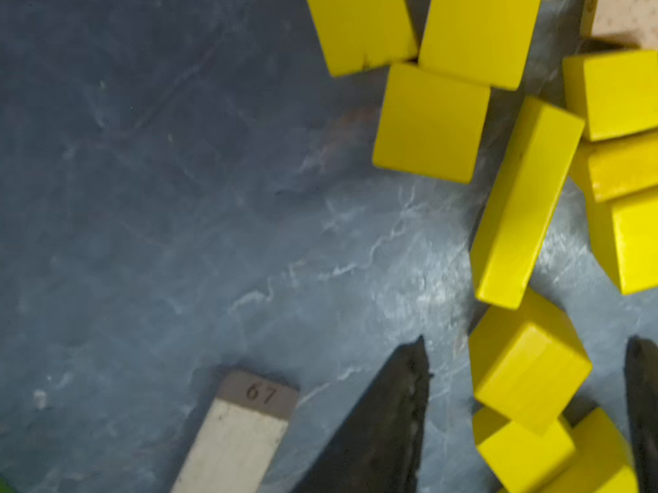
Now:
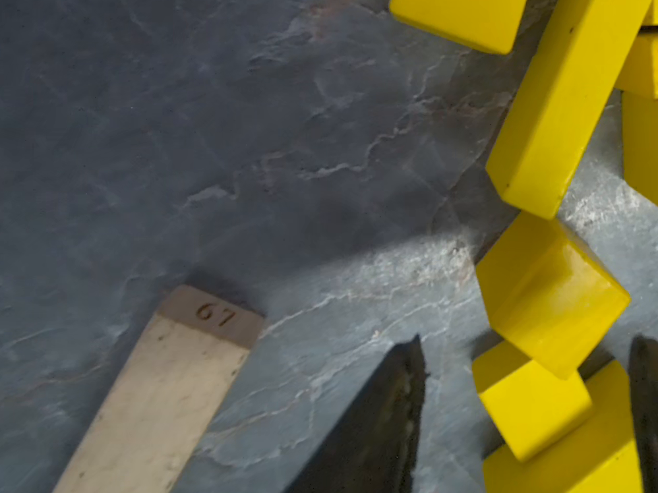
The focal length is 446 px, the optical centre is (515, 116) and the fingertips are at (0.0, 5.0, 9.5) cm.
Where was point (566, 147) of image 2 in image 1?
[522, 252]
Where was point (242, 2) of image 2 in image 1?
[266, 149]
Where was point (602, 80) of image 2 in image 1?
[548, 195]
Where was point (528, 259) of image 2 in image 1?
[504, 337]
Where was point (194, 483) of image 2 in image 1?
out of view
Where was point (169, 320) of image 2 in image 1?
[226, 402]
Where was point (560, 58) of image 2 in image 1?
[513, 179]
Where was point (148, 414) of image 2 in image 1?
[214, 476]
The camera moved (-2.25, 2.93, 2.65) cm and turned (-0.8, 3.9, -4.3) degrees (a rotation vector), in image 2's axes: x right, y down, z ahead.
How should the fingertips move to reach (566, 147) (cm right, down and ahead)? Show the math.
Match in image 1: (522, 252)
Lens distortion: small, but non-square pixels can throw off triangulation
Depth by eye ~ 11.2 cm
Right of the camera = (x - centre x) * depth / focal length = (566 - 515) * 11.2 / 446 = 1.3 cm
Down from the camera = (y - centre y) * depth / focal length = (147 - 116) * 11.2 / 446 = 0.8 cm
From the fingertips = (right, down, depth) - fingertips = (1.3, 0.8, 11.2) - (0.0, 5.0, 9.5) = (1.3, -4.2, 1.7) cm
Between the fingers? no
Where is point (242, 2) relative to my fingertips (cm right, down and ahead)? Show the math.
Match in image 1: (266, 149)
Lens distortion: small
Without the rotation = (266, 149) rotated by (0.8, -3.9, 4.3) degrees = (223, 123)
Shift in y = 123 - 2 = 121 px
Pixels from centre = 123 - 116 = 7 px
Depth = (focal length * move down - pixels from centre * move ahead) / shift = (446 * 2.93 - 7 * 2.65) / 121 = (1306.78 - 18.55) / 121 = 1288.23 / 121 = 10.6 cm
Right of the camera = (x - centre x) * depth / focal length = (242 - 515) * 10.6 / 446 = -6.5 cm
Down from the camera = (y - centre y) * depth / focal length = (2 - 116) * 10.6 / 446 = -2.7 cm
From the fingertips = (right, down, depth) - fingertips = (-6.5, -2.7, 10.6) - (0.0, 5.0, 9.5) = (-6.5, -7.7, 1.1) cm
Between the fingers? no
